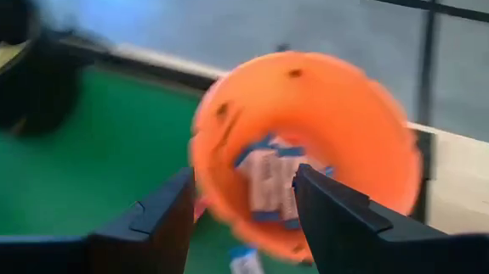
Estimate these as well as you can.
Prompt: Q: how far are the fingertips from the orange bucket near column 300, row 96? (in centimetres) Just the number.
Response: 21.0

